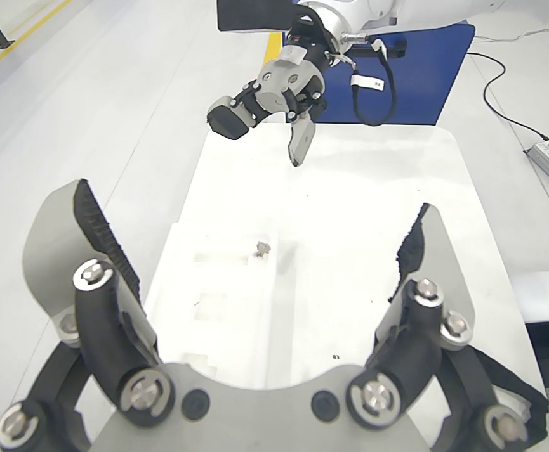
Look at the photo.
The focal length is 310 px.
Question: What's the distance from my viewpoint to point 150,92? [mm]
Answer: ~1857 mm.

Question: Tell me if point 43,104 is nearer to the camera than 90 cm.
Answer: No.

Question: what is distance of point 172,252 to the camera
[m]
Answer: ~0.533 m.

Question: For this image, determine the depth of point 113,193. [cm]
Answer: ~143.7 cm.

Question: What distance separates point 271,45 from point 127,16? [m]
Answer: ~1.579 m.

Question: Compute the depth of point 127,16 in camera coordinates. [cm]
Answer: ~253.1 cm.

